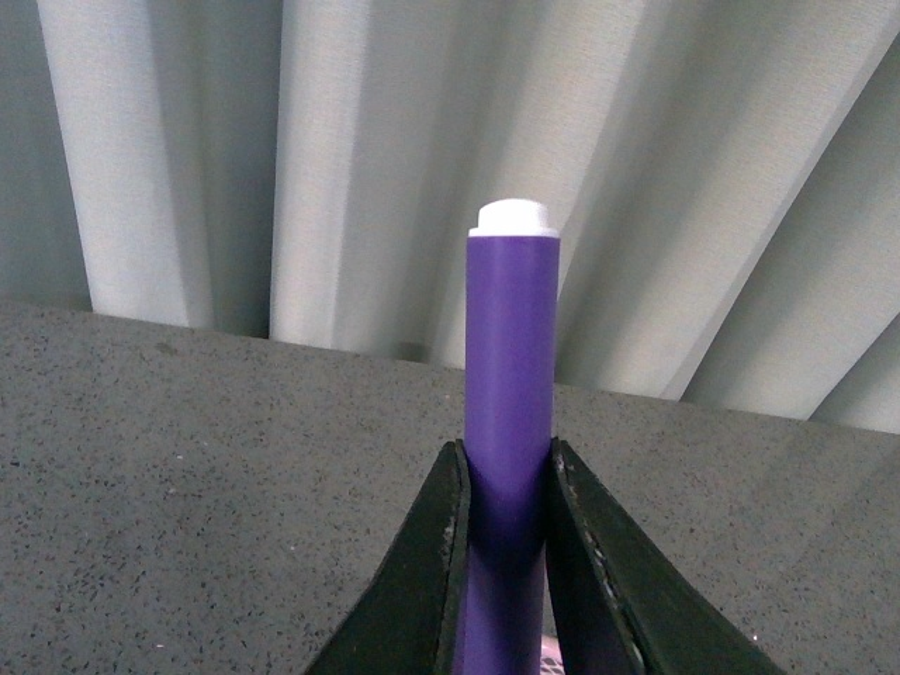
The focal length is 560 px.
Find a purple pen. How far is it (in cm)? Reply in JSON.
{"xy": [513, 249], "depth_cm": 8.6}
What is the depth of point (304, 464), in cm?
30.9
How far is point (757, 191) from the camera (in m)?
0.349
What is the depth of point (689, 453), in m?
0.402
